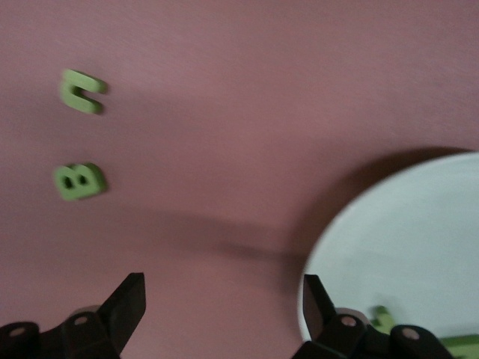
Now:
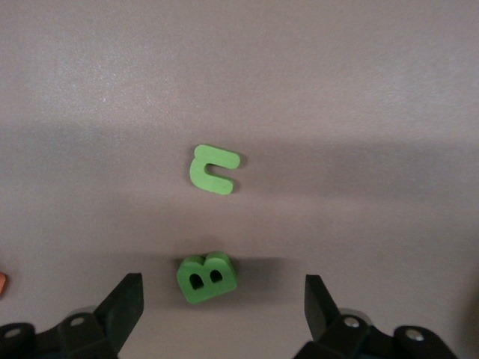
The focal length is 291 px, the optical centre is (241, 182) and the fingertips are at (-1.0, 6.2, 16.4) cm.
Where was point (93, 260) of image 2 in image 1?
out of view
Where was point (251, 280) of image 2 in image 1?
[115, 189]
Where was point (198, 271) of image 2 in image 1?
[68, 174]
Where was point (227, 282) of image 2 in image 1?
[92, 186]
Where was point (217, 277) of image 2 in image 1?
[84, 181]
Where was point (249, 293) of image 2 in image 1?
[114, 200]
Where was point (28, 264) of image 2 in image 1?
out of view
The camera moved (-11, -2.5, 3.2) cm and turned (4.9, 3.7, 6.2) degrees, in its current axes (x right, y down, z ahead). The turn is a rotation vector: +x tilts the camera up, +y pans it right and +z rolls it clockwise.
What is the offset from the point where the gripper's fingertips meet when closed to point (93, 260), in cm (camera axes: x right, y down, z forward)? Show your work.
Match in image 1: out of view, so can't triangulate
Estimated depth ≈ 17.2 cm
Right of the camera ≈ -8.9 cm
Down from the camera ≈ 4.7 cm
Offset = (right, down, depth) − fingertips = (-8.9, 4.7, 17.2) − (-1.0, 6.2, 16.4) = (-7.9, -1.5, 0.8) cm
Between the fingers? no
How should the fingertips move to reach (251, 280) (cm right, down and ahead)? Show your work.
Match in image 1: (115, 189)
Lens distortion: small
With the camera's turn undone = (115, 189) rotated by (-4.9, -3.7, -6.2) degrees = (94, 230)
Parallax in x = 94 − 251 = -157 px
Pixels from centre = 94 − 241 = -147 px
Depth = (focal length × move right − pixels from centre × move ahead) / parallax = (291 × (-11) − (-147) × 3.2) / (-157) = (-3201 − (-470.4)) / (-157) = -2730.6 / (-157) = 17.4 cm
Right of the camera = (x − centre x) × depth / focal length = (251 − 241) × 17.4 / 291 = 0.6 cm
Down from the camera = (y − centre y) × depth / focal length = (280 − 182) × 17.4 / 291 = 5.9 cm
Offset = (right, down, depth) − fingertips = (0.6, 5.9, 17.4) − (-1.0, 6.2, 16.4) = (1.6, -0.3, 1.0) cm
Between the fingers? maybe
